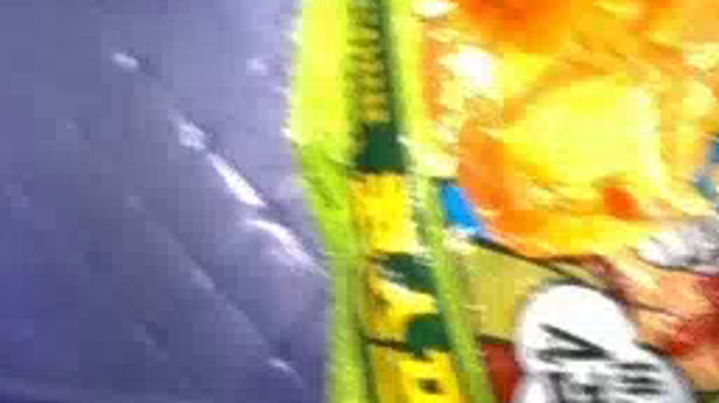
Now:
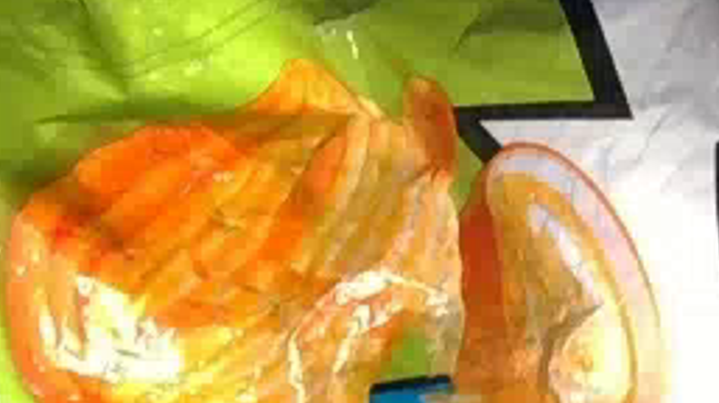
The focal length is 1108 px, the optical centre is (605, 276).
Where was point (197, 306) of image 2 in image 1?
[576, 67]
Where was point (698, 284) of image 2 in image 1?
out of view
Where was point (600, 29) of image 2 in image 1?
out of view
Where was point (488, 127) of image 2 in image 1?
out of view
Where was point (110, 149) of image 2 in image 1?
out of view
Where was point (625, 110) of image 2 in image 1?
out of view
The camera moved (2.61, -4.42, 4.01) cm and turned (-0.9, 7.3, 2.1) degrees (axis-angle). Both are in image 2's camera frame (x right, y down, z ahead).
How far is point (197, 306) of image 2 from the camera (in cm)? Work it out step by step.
In image 1: (576, 67)
Lens distortion: small
Without the rotation = (576, 67) rotated by (0.9, -7.3, -2.1) degrees = (425, 50)
Disparity in y = 50 - 306 = -256 px
Pixels from centre = 50 - 276 = -226 px
Depth = (focal length * move down - pixels from centre * move ahead) / disparity = (1108 * (-4.42) - (-226) * 4.01) / (-256) = (-4897.36 - (-906.26)) / (-256) = -3991.1 / (-256) = 15.6 cm
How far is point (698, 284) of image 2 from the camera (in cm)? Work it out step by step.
In image 1: out of view, so can't triangulate
Estimated depth ≈ 15.0 cm
